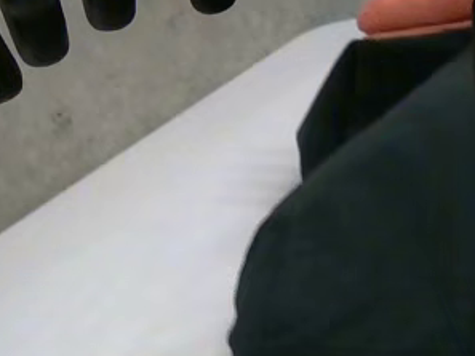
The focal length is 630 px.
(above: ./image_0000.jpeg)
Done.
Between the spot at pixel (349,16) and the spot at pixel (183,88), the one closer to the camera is the spot at pixel (183,88).
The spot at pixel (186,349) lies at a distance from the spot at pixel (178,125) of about 48cm.
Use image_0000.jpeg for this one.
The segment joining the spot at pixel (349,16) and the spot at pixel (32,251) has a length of 69cm.
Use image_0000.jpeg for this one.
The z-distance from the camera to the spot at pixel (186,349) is 33cm.
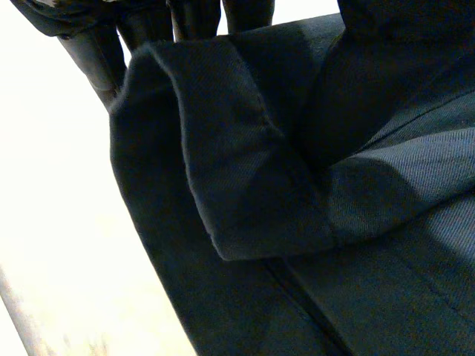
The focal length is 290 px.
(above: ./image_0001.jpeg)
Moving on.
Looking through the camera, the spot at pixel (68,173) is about 64cm away.
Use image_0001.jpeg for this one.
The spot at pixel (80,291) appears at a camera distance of 60cm.
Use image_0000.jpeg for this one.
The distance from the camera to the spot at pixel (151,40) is 81cm.
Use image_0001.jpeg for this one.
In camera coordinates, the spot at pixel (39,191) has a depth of 63cm.
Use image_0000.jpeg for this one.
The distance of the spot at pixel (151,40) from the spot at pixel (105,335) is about 51cm.
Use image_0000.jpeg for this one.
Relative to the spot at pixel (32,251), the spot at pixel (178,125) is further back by 20cm.
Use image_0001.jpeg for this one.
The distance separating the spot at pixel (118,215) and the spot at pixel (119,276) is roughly 13cm.
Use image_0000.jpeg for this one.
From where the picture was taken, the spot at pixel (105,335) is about 38cm away.
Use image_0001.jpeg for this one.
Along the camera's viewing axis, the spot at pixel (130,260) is 61cm out.
